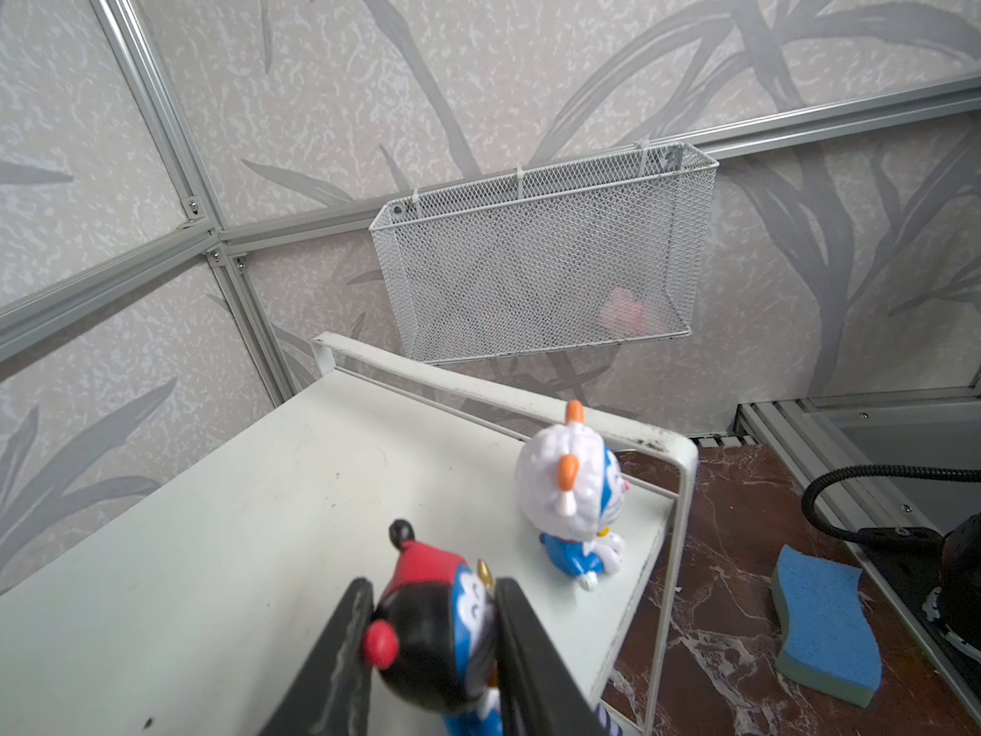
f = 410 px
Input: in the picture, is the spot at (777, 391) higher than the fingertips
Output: yep
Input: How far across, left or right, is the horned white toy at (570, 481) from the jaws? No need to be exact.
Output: right: 0.03 m
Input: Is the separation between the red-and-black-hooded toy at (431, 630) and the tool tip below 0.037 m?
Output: yep
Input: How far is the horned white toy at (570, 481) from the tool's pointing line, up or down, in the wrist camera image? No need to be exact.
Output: up: 0.02 m
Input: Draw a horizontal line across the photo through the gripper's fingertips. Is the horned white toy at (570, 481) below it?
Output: nope
